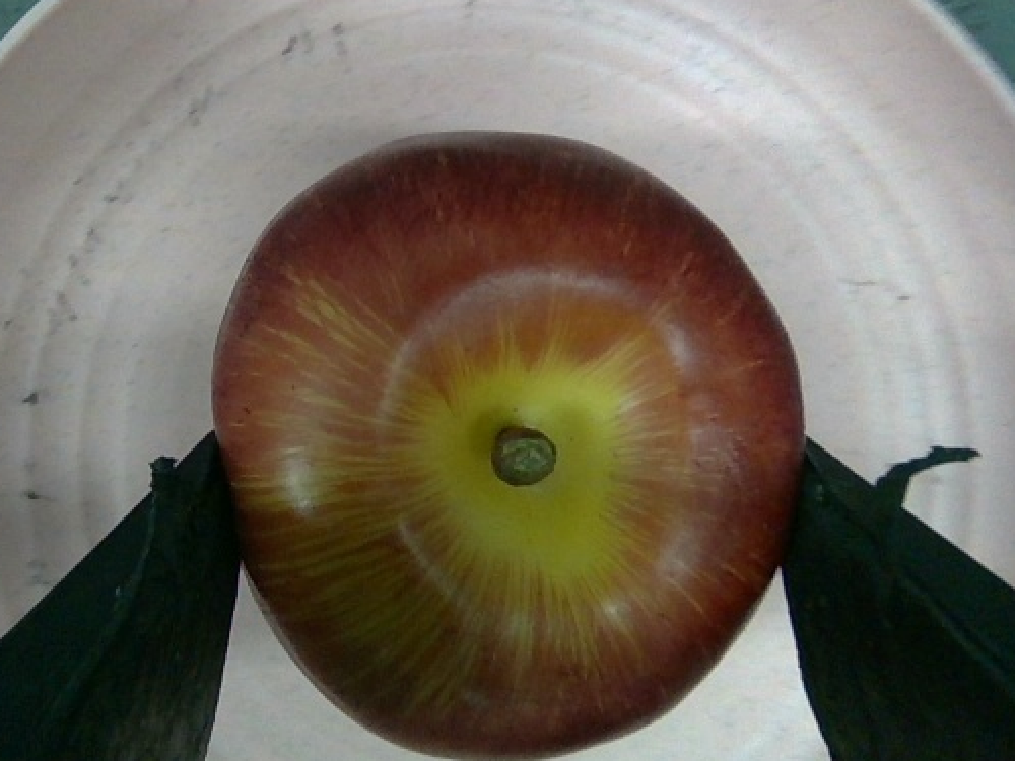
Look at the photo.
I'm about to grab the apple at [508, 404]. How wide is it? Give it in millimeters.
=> Around 65 mm
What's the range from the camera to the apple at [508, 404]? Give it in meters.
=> Around 0.089 m
